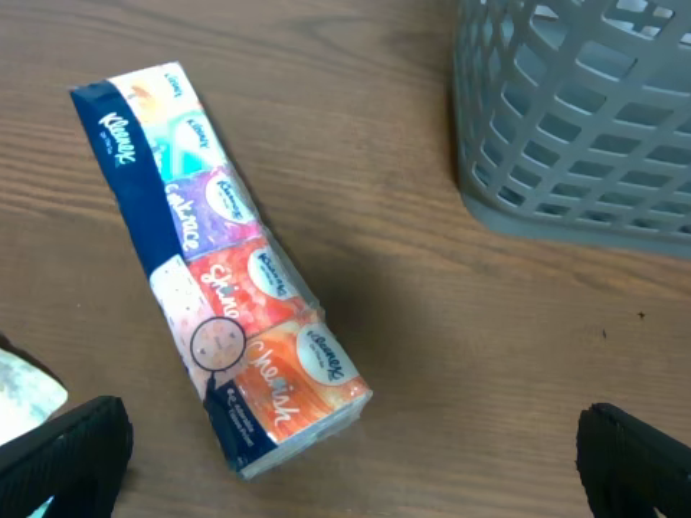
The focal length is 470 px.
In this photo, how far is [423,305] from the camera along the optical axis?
12.58 inches

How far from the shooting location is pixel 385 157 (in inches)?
15.05

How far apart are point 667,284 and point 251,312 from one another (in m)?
0.320

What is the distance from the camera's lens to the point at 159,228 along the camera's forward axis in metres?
0.257

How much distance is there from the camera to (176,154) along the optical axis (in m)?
0.284

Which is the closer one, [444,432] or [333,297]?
[444,432]

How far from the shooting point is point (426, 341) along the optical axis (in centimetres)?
30.6

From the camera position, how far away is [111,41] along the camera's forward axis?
411 millimetres

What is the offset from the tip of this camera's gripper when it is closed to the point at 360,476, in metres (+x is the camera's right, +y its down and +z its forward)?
(0.008, 0.088, 0.165)

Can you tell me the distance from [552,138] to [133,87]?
10.40 inches

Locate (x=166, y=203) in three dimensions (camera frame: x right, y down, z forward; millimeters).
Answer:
(-101, -31, 265)

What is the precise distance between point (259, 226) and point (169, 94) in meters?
0.120

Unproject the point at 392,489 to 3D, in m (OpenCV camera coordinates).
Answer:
(0.026, 0.129, 0.260)

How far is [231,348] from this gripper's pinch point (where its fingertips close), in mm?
145

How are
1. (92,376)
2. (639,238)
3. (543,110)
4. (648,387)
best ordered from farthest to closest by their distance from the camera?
(639,238) > (648,387) > (92,376) > (543,110)

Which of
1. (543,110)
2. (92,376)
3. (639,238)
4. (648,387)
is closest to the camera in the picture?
(543,110)

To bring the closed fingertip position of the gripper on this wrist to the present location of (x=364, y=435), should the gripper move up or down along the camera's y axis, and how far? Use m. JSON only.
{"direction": "down", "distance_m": 0.069}

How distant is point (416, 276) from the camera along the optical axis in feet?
1.083

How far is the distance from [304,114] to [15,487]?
1.193ft

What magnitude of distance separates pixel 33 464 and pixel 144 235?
0.664ft

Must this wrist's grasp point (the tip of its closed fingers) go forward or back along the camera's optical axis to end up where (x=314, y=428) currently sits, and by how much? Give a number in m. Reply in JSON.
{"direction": "forward", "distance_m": 0.131}

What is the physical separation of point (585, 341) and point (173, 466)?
0.274 m

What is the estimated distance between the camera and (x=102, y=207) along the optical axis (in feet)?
1.065

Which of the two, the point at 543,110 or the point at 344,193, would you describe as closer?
the point at 543,110

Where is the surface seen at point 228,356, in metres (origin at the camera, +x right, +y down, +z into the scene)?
(-0.057, 0.047, 0.227)

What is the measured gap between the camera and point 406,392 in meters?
0.288

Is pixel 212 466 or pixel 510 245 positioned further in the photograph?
pixel 510 245
